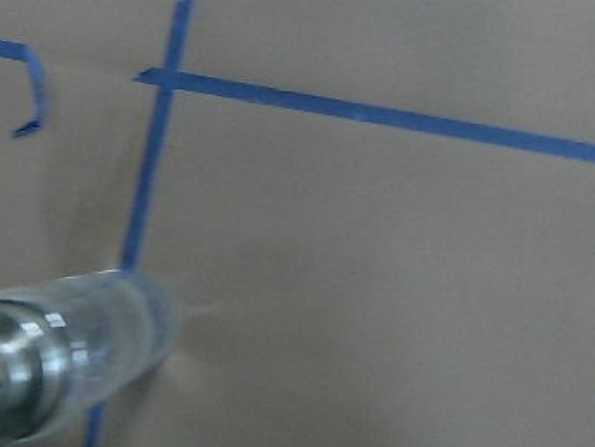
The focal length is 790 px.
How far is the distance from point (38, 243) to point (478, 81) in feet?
0.868

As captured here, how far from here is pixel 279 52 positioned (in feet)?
1.455

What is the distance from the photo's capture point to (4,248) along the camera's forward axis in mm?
456

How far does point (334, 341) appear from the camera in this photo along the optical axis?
0.446 metres

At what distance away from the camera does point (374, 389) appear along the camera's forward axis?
44.5cm

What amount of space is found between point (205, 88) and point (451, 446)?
0.787 feet

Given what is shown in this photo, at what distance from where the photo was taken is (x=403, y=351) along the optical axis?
444mm

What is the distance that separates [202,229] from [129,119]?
0.247 feet

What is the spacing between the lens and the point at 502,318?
17.33 inches

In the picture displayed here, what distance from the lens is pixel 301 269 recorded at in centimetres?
44.6

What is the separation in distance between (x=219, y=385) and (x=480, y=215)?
173 millimetres

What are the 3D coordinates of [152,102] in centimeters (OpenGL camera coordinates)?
(-8.3, 6.9, -44.9)

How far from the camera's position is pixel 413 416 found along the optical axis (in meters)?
0.444

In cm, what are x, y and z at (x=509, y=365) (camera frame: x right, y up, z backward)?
(11.6, -7.7, -44.1)

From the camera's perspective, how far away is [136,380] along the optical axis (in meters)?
0.453

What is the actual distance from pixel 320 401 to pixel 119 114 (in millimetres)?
197

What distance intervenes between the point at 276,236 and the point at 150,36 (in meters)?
0.135

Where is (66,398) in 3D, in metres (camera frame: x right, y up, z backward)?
(-0.094, -0.071, -0.330)
